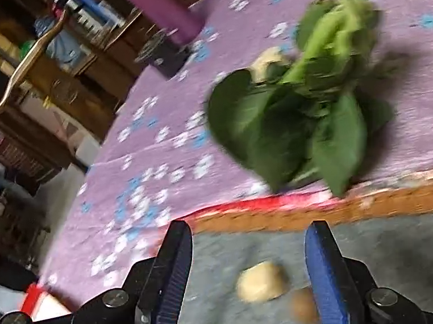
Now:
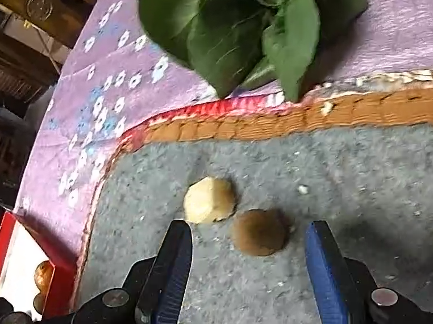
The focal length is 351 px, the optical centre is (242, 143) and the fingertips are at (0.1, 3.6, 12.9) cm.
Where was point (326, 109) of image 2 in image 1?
[365, 203]
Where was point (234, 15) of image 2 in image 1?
[283, 124]
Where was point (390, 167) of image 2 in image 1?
[420, 246]
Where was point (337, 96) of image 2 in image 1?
[375, 193]
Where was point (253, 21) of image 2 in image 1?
[299, 130]
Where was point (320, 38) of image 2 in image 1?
[365, 146]
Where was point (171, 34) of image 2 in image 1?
[230, 136]
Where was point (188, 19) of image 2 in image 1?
[244, 124]
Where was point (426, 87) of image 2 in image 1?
out of view
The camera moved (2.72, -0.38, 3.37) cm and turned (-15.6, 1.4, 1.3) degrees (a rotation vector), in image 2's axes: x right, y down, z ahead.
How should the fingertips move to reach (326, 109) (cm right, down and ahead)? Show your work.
In image 1: (365, 203)
Lens distortion: too large to triangulate
Depth by eye ≈ 16.2 cm
Right of the camera = (x − centre x) × depth / focal length = (326 − 242) × 16.2 / 351 = 3.9 cm
Down from the camera = (y − centre y) × depth / focal length = (109 − 143) × 16.2 / 351 = -1.6 cm
Offset = (right, down, depth) − fingertips = (3.9, -1.6, 16.2) − (0.1, 3.6, 12.9) = (3.8, -5.2, 3.3) cm
If I closed now, would that point be between the fingertips? no
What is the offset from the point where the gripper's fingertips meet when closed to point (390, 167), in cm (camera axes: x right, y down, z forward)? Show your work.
In image 1: (420, 246)
Lens distortion: too large to triangulate
Depth by eye ≈ 13.7 cm
Right of the camera ≈ 6.2 cm
Down from the camera ≈ 1.0 cm
Offset = (right, down, depth) − fingertips = (6.2, 1.0, 13.7) − (0.1, 3.6, 12.9) = (6.1, -2.6, 0.8) cm
If I closed now, would that point be between the fingertips? no
